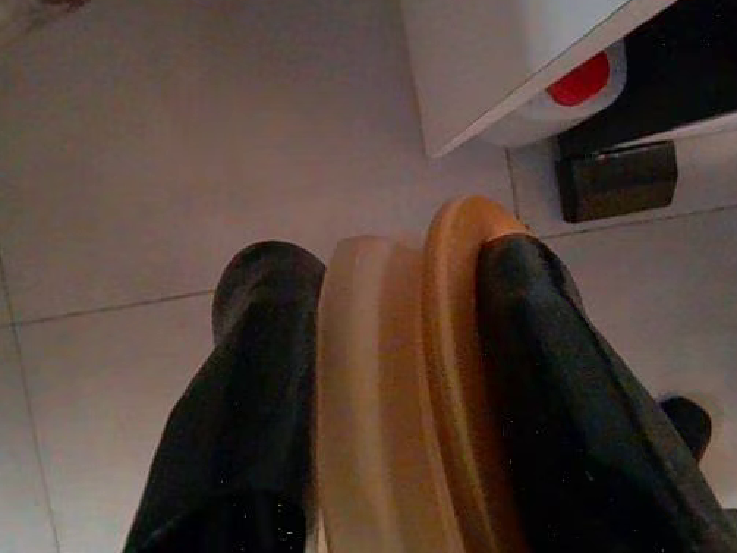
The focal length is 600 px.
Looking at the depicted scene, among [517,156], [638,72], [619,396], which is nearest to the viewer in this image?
[619,396]

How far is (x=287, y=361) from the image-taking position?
68 mm

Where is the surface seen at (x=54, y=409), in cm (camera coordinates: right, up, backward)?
(-35.6, -15.1, -67.0)

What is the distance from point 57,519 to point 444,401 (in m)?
0.768

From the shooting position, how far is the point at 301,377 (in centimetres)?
6.7

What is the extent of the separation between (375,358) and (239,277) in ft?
0.114

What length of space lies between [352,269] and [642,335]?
626 mm

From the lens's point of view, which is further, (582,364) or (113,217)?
(113,217)

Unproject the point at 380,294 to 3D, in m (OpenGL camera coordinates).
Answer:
(0.001, -0.002, -0.082)

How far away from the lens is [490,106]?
317mm

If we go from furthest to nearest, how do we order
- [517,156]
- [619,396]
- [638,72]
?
[517,156] > [638,72] > [619,396]

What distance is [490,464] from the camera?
66 mm

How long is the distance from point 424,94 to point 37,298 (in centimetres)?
47.5

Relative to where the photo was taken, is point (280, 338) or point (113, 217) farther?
point (113, 217)

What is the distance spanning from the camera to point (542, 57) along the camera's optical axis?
0.733 feet

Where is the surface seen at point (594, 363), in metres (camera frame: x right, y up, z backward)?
(0.024, -0.009, -0.065)

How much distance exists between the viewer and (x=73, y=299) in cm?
65.2

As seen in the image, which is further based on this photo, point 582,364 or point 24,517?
point 24,517

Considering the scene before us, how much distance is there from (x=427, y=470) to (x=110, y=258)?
0.650m

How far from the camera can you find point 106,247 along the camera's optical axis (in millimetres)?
644

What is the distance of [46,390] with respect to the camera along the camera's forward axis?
0.667m

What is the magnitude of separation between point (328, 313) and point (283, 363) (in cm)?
1.4

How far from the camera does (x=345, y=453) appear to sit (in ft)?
0.220
